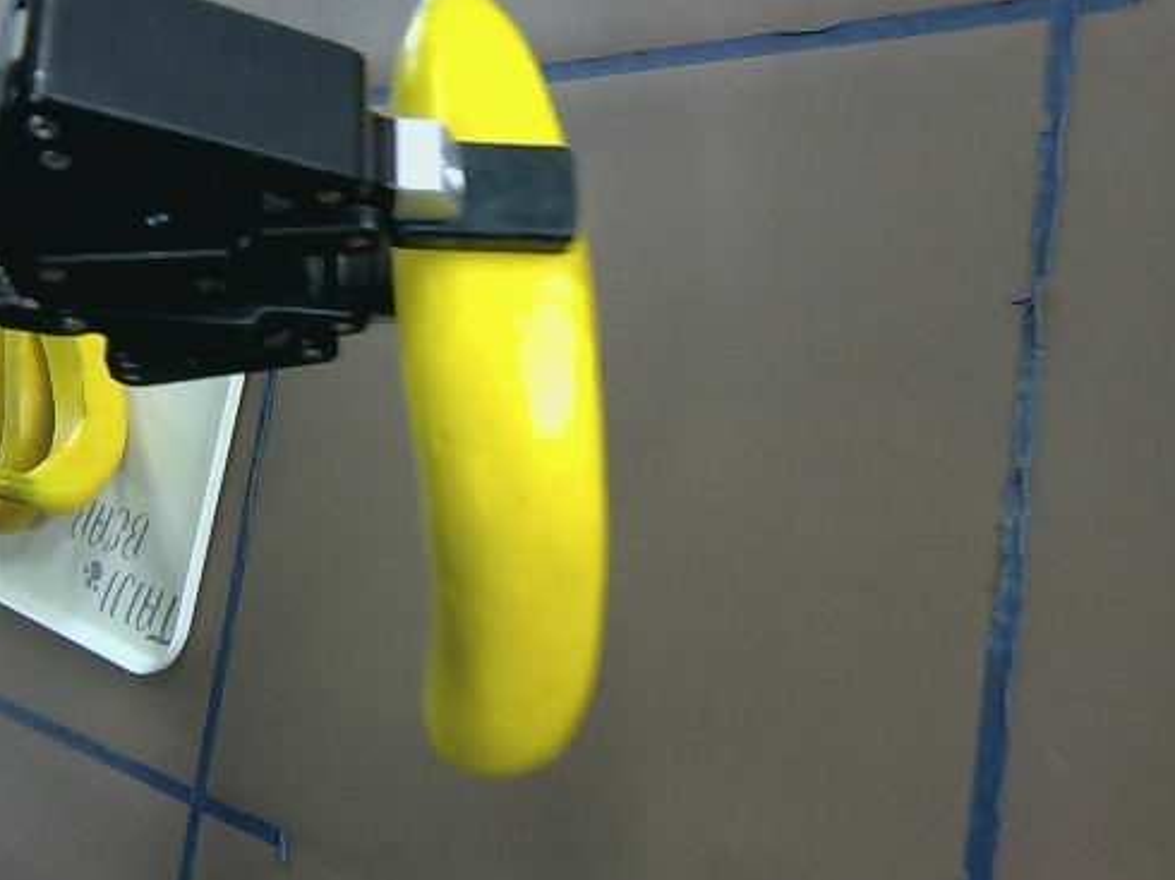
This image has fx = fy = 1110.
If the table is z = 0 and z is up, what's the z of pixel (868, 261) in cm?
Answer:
0.0
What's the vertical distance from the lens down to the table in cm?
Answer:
41.7
